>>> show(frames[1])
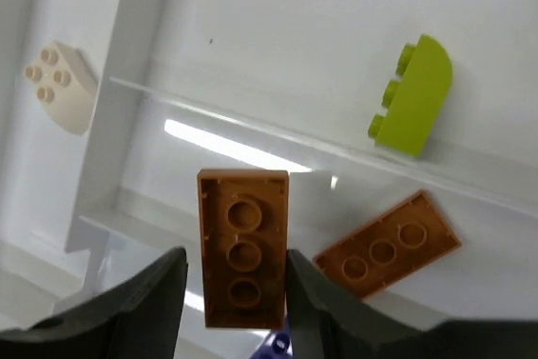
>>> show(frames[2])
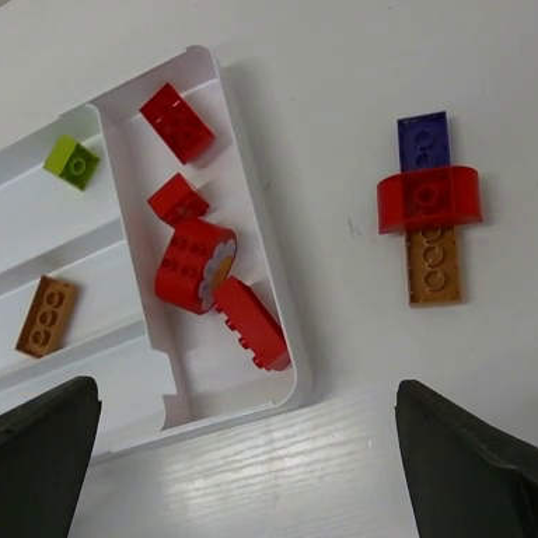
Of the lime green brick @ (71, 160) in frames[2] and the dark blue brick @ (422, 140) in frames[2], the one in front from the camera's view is the dark blue brick.
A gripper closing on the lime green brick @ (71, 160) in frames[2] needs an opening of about 1.4in.
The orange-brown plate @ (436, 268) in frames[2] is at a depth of 13.5in.
